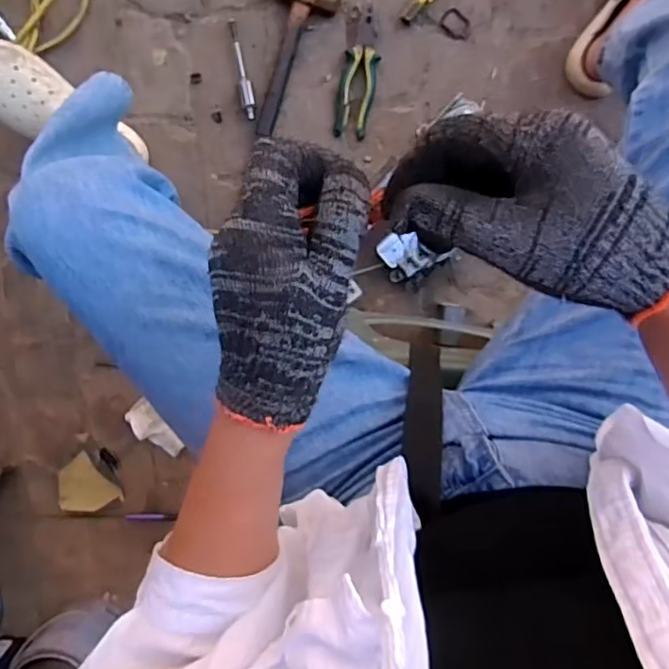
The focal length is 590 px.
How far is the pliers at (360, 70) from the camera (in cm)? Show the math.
Edges: (372, 6), (354, 137)
Real size across the view ~ 19.7 cm
Apparent size = sqrt((372 - 354)**2 + (137 - 6)**2) = 132 px
Distance from the camera = focal length * real size / apparent size = 590 * 19.7 / 132 = 88.1 cm
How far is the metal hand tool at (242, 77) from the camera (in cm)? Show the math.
Edges: (234, 21), (251, 121)
Real size across the view ~ 15.3 cm
Apparent size = sqrt((251 - 234)**2 + (121 - 21)**2) = 101 px
Distance from the camera = focal length * real size / apparent size = 590 * 15.3 / 101 = 89.4 cm
